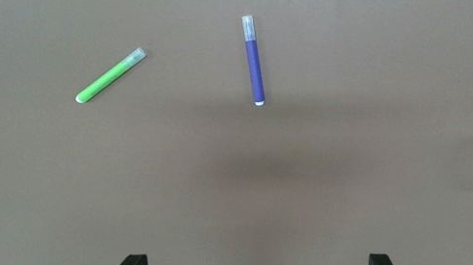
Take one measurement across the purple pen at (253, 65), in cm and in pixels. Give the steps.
Actual size ≈ 13.0 cm
Edge pixels: (246, 15), (260, 105)
Size in the image = √((260 - 246)² + (105 - 15)²) = 91 px
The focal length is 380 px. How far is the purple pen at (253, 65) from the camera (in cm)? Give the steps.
Distance from the camera = focal length · actual size / size in the image = 380 · 13.0 / 91 = 54.3 cm
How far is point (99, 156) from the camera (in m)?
0.605
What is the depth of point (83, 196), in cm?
62.6
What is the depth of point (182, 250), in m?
0.647
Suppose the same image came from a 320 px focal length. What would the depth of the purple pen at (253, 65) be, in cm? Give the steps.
Distance from the camera = focal length · actual size / size in the image = 320 · 13.0 / 91 = 45.7 cm
